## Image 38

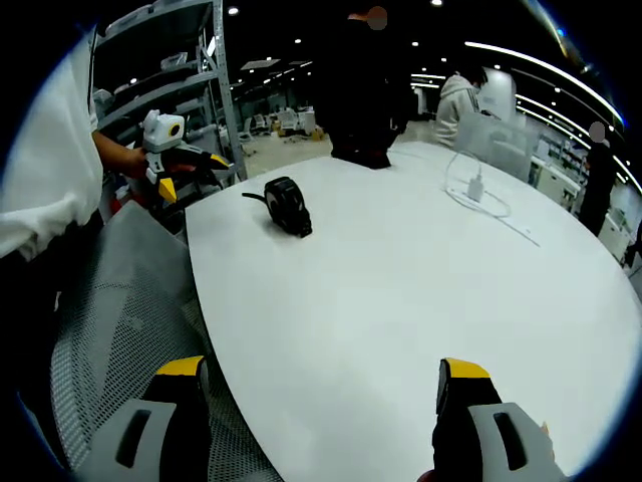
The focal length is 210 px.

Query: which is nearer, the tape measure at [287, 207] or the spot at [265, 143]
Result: The tape measure at [287, 207].
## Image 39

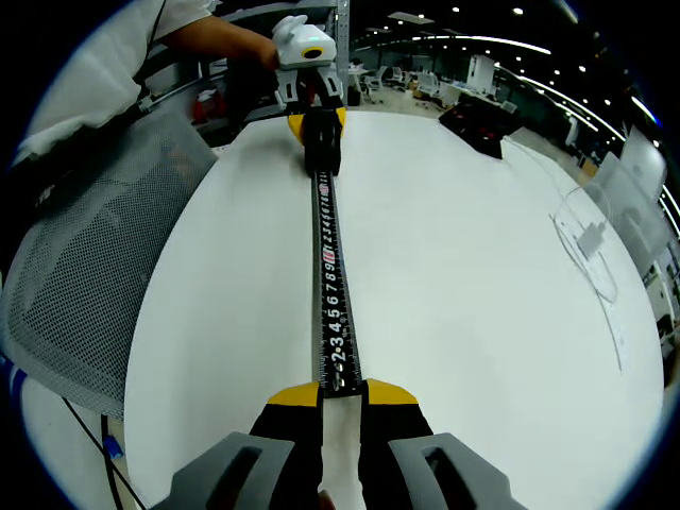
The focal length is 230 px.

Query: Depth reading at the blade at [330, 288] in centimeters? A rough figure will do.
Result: 16 centimetres.
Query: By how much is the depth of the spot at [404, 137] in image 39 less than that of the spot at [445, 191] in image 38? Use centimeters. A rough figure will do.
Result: 10 centimetres.
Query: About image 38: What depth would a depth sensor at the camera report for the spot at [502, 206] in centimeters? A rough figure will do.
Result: 41 centimetres.
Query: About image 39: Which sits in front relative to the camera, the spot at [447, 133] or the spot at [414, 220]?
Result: The spot at [414, 220].
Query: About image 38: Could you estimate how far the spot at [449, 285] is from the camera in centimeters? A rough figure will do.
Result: 25 centimetres.
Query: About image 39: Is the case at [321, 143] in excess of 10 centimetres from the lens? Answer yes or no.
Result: Yes.
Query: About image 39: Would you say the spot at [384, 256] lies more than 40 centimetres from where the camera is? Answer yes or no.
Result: No.
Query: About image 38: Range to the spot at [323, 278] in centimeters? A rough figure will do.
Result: 28 centimetres.
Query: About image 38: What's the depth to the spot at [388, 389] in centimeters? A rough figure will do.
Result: 16 centimetres.
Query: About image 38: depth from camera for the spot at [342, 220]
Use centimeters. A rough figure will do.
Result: 37 centimetres.
